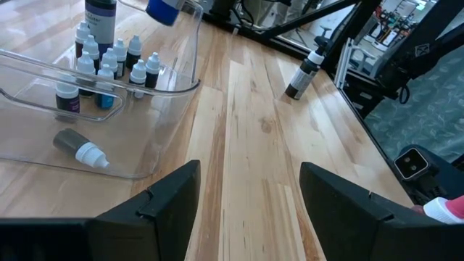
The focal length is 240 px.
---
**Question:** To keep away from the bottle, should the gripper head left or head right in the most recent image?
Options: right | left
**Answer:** left

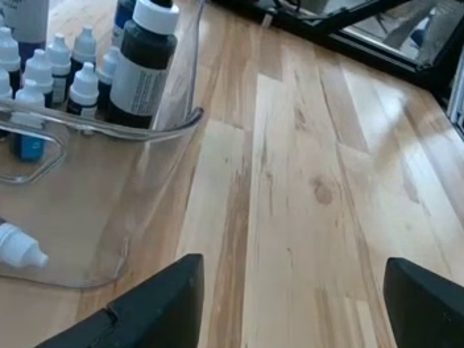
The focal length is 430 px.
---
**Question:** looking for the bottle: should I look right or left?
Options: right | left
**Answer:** left

